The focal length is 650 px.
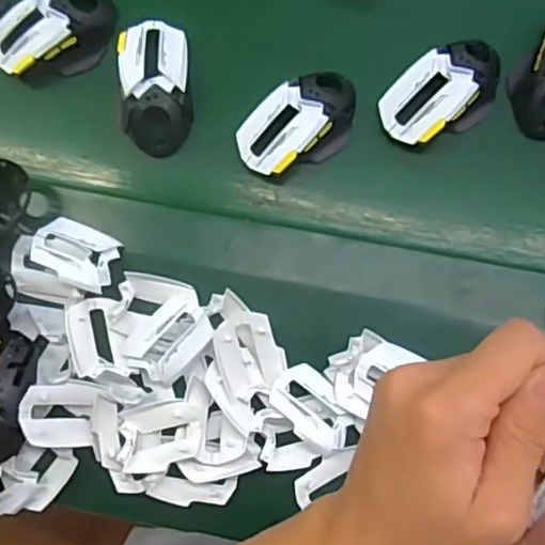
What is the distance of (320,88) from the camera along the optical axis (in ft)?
2.02

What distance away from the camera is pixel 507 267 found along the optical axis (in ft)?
1.99

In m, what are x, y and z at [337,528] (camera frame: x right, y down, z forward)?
(0.027, 0.107, 0.261)

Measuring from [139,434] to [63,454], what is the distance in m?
0.08

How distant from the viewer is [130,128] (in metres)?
0.63

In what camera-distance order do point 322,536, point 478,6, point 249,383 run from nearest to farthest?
1. point 322,536
2. point 249,383
3. point 478,6

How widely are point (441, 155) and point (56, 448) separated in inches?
17.55

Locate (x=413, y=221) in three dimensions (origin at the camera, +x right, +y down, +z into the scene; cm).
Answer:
(12.9, -4.3, 62.0)

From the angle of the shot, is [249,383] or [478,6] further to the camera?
[478,6]

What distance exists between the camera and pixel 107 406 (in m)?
0.59

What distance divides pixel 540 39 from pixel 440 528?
1.732 ft

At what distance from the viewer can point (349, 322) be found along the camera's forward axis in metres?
0.59

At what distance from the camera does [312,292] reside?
1.978 feet

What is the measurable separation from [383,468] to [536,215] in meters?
0.44

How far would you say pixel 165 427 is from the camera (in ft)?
1.94

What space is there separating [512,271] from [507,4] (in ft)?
0.82

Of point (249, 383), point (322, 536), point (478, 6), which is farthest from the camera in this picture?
point (478, 6)

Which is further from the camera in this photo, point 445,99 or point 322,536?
point 445,99

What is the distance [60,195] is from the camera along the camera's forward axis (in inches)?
25.48

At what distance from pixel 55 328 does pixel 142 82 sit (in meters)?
0.24

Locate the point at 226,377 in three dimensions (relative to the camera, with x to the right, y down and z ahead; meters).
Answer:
(-0.042, 0.097, 0.581)

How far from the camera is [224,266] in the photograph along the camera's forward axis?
614mm
